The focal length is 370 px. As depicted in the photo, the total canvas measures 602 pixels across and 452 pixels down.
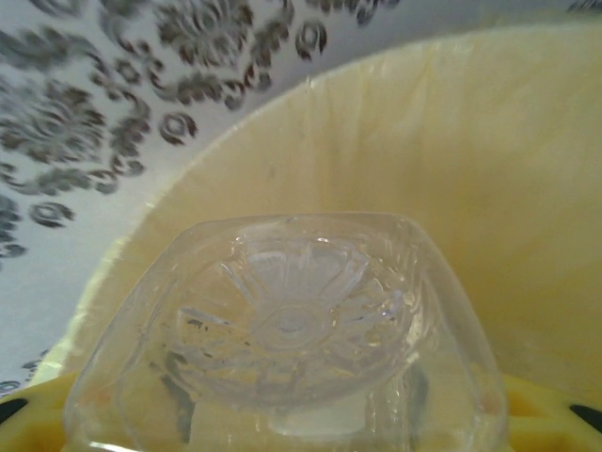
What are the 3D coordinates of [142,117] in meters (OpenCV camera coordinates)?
(-0.053, -0.039, 0.129)

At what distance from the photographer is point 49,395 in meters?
0.064

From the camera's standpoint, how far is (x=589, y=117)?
0.451 ft

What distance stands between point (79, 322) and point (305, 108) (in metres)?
0.114

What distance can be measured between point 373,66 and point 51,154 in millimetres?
118

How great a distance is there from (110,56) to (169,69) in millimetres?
18

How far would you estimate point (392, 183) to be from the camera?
0.618 ft

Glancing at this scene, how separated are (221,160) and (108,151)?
4.1 centimetres

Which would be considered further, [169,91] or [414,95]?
[414,95]

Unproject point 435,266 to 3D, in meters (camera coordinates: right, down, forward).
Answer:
(0.080, 0.021, 0.209)

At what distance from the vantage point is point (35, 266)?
0.157m

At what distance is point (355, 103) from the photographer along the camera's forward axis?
149 millimetres

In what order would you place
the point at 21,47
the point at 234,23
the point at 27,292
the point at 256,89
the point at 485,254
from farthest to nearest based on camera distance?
the point at 485,254, the point at 27,292, the point at 256,89, the point at 234,23, the point at 21,47

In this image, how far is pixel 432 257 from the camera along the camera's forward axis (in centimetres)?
21.0

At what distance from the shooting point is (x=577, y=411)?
0.061 metres

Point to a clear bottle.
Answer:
(293,330)

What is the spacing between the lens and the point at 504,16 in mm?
174

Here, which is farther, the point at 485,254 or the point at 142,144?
the point at 485,254
